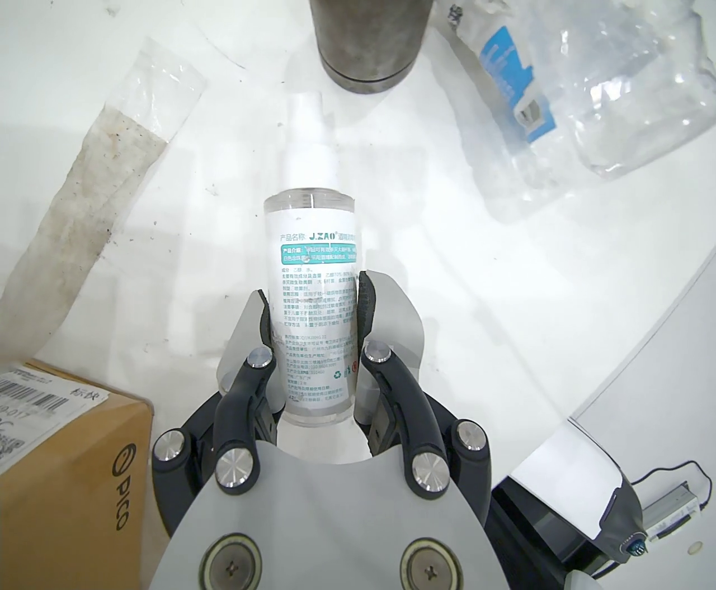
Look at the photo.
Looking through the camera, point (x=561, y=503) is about 45.4 centimeters away.
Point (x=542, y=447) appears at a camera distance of 45.9 centimeters.
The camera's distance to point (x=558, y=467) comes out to 45.8 centimeters.
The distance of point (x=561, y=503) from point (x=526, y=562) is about 12.3 centimeters.
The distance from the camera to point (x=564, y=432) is 46.6 centimeters.
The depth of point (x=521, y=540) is 45.0 centimeters.
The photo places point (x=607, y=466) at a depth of 46.3 centimeters.
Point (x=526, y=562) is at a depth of 42.2 centimeters.
